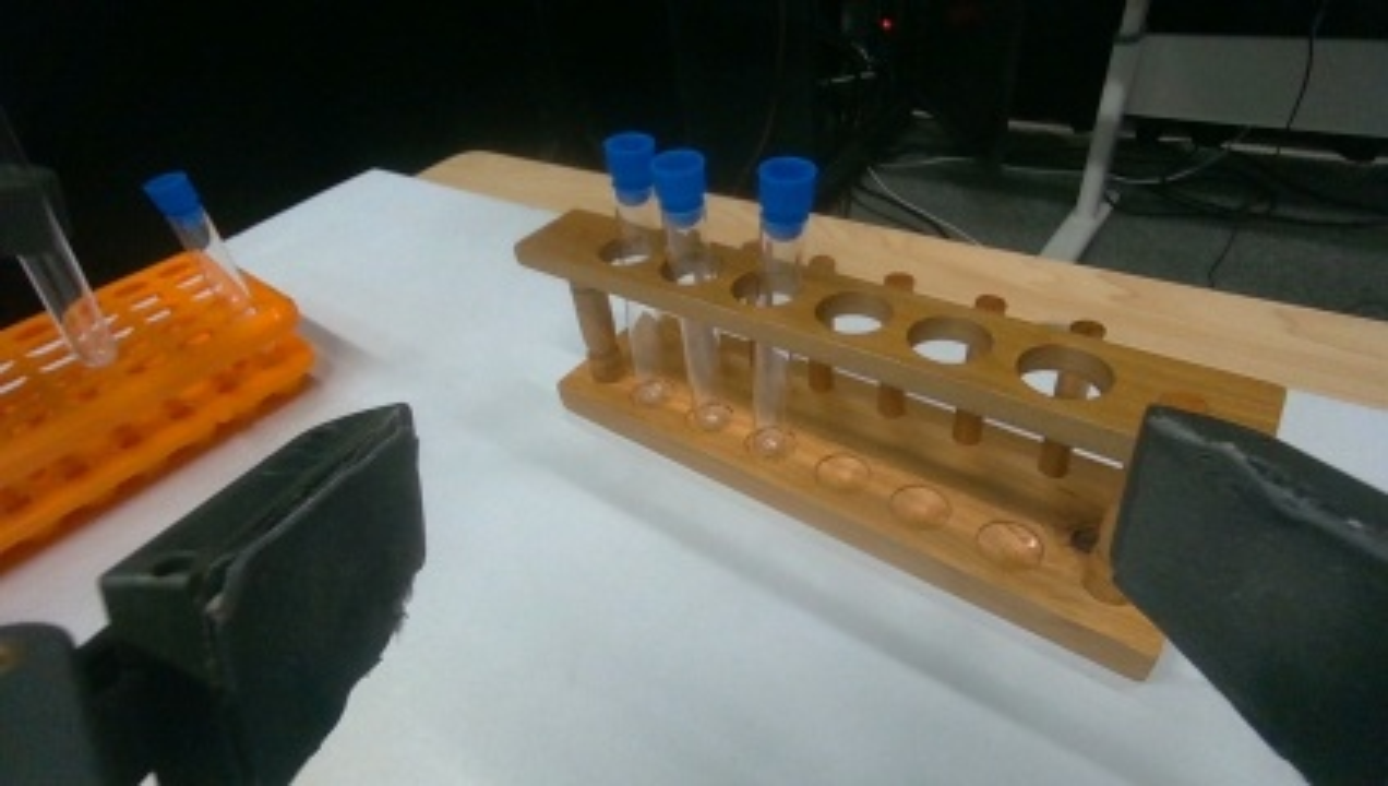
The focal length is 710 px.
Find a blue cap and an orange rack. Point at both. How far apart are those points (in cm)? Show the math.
Blue cap: at (787, 171), depth ≈ 20.4 cm
Orange rack: at (99, 424), depth ≈ 29.4 cm
Gap across the image ≈ 28.5 cm
Depth gap = 29.4 - 20.4 = 9.0 cm
Total distance = √(gap across the image² + depth gap²) = √(28.5² + 9.0²) = 29.9 cm
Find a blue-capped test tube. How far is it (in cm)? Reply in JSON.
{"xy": [675, 168], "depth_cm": 21.6}
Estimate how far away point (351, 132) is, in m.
1.204
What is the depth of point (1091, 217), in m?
1.529
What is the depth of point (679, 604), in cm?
24.2
